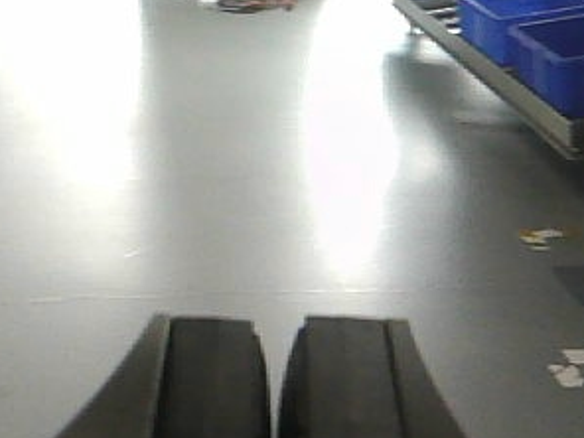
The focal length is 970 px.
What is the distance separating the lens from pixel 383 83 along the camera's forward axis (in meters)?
3.403

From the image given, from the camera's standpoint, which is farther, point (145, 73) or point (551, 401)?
point (145, 73)

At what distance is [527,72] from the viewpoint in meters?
2.646

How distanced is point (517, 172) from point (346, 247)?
2.329 feet

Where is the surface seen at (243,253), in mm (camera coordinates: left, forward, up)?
(108, 2179, -77)

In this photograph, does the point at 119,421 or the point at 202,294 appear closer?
the point at 119,421

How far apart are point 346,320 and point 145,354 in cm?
2.3

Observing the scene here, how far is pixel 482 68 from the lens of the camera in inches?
116.47

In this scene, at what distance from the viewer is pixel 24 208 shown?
7.694 feet

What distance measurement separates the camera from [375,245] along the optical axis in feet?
7.390

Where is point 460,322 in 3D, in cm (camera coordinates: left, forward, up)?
(-33.4, 196.0, -20.4)

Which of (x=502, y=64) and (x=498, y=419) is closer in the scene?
(x=498, y=419)

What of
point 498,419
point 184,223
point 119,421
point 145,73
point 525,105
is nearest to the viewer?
point 119,421

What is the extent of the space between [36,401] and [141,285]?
43.8 centimetres

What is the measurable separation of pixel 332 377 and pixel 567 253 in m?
2.251

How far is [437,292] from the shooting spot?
2.058 meters

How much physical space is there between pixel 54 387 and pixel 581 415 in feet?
2.957

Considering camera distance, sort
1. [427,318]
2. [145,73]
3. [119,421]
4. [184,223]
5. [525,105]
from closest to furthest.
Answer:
[119,421] < [427,318] < [184,223] < [525,105] < [145,73]

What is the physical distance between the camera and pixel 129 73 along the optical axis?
3.421 metres

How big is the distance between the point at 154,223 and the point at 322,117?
3.084 ft

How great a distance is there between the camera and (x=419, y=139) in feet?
9.539

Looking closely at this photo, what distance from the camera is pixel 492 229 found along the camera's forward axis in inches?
92.87

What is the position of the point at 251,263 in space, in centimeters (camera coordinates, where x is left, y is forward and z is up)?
(8.9, 214.0, -9.7)
